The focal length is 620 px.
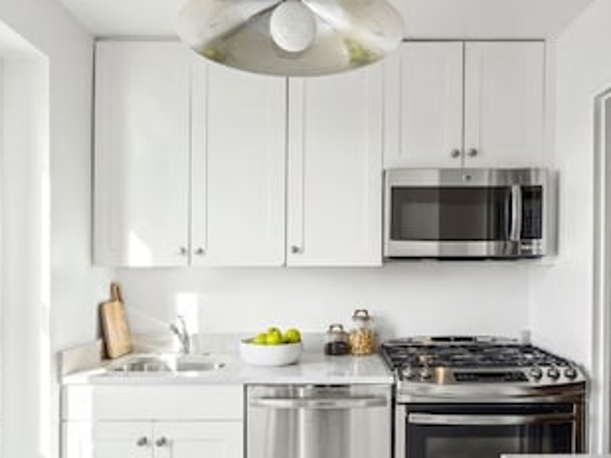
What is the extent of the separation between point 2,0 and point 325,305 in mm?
1885

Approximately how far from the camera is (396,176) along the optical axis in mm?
2834

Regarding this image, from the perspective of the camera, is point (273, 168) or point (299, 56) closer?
point (299, 56)

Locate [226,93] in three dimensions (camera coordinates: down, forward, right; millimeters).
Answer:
(-618, 2944, -362)

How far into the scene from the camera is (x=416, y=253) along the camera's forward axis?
2813 millimetres

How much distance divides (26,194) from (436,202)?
172 cm

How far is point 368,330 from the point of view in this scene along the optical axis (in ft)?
10.1

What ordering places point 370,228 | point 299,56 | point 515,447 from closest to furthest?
point 299,56
point 515,447
point 370,228

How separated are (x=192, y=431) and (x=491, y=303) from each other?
1626mm

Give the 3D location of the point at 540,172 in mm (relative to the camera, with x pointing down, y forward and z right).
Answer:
(-246, 2779, 1058)

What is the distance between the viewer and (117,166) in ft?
9.60

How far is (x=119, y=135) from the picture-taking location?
294 cm

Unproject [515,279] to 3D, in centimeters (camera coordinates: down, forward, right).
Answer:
(27, 316, 109)

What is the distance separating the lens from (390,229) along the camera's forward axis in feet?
9.28

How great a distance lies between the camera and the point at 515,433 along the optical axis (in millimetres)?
2400

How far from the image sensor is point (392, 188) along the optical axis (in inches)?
112

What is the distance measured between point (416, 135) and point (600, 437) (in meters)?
1.52

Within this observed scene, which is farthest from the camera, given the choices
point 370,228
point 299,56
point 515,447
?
point 370,228

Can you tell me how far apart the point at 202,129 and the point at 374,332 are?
131 cm

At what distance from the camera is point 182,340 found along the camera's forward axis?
3.04 m

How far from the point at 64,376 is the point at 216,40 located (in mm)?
1603

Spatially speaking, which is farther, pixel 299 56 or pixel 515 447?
pixel 515 447
